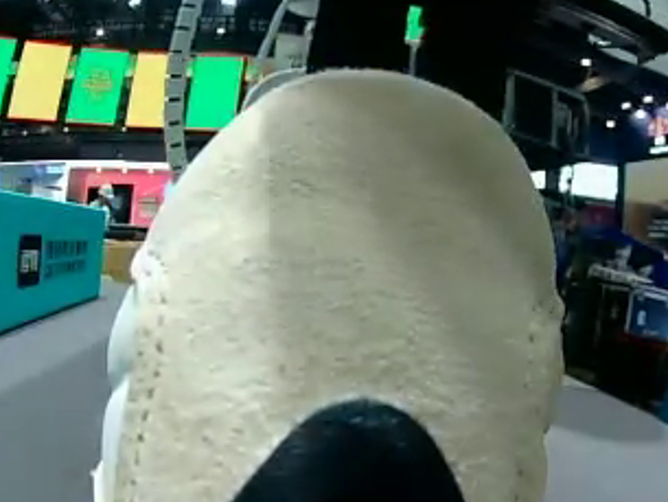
[INFO] pixel [49, 12] distance to camera (centimetres): 423
[INFO] camera range to pixel [290, 268] (centimetres): 6
[INFO] pixel [629, 426] or pixel [73, 215] in front: pixel [629, 426]
[INFO] farther from camera (pixel [443, 235] vs pixel [616, 183]): pixel [616, 183]
